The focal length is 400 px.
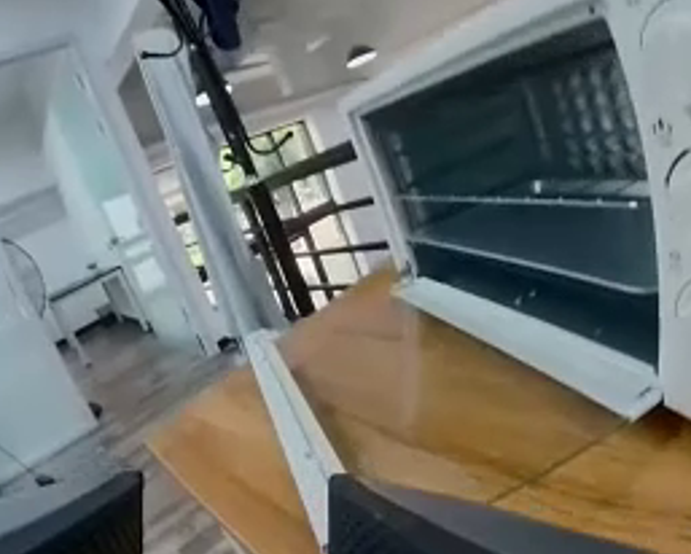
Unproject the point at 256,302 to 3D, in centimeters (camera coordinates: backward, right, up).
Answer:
(-110.8, -24.4, -7.1)

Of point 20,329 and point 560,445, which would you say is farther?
point 20,329

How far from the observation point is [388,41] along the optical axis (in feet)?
20.06

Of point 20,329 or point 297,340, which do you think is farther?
point 20,329

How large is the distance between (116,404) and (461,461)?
265.9 centimetres

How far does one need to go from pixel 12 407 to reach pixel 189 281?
1.37m

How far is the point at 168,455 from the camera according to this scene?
36.6 cm

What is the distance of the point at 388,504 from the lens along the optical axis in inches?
3.21

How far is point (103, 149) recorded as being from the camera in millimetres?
2287

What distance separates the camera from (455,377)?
0.37 meters

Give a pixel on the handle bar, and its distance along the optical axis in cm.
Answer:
[294, 442], 27.0 cm

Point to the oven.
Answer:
(633, 213)

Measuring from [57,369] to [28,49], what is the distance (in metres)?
2.00

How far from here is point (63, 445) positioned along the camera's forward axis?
6.255 feet

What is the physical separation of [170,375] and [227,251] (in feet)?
6.17

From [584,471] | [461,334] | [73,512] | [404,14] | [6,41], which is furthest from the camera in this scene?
[404,14]

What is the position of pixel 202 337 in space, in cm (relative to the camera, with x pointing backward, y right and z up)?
(-261.4, -95.6, -41.8)

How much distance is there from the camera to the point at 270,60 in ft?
17.68

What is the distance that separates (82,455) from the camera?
1.82m
